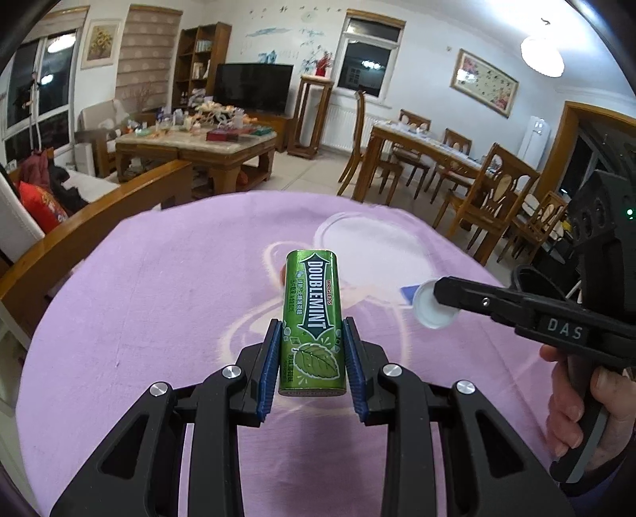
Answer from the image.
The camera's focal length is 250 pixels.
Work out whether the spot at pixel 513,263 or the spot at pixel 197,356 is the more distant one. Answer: The spot at pixel 513,263 sits farther back.
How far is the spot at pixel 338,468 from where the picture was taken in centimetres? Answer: The camera is 11.9 centimetres from the spot at pixel 338,468.
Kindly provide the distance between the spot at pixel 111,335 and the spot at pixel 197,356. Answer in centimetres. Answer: Close to 8.3 centimetres.
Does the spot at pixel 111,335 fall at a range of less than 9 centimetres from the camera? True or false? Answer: false
